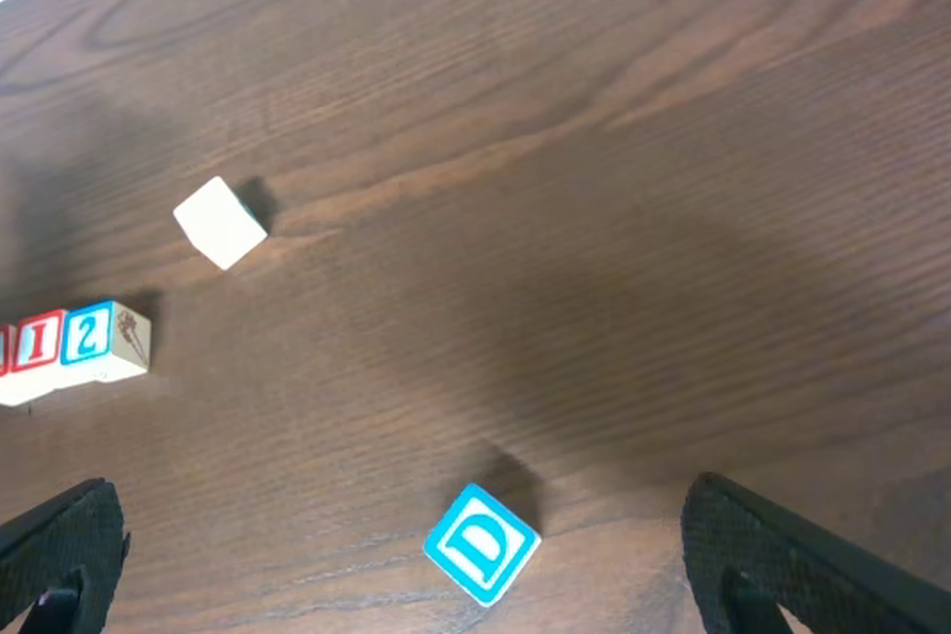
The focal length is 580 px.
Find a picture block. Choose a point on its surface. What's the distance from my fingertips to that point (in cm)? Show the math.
Where the fingertips would meet: pixel (392, 523), depth ≈ 9.5 cm
Picture block: pixel (104, 328), depth ≈ 27.9 cm
Ahead = object depth - fingertip depth = 27.9 - 9.5 = 18.4 cm
Right of the fingertips ≈ -14.0 cm
Down from the fingertips ≈ -2.6 cm
Straight-line distance = √(ahead² + right² + down²) = √(18.4² + (-14.0)² + (-2.6)²) = 23.3 cm
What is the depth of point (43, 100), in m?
0.413
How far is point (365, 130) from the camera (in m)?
0.322
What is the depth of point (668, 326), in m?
0.238
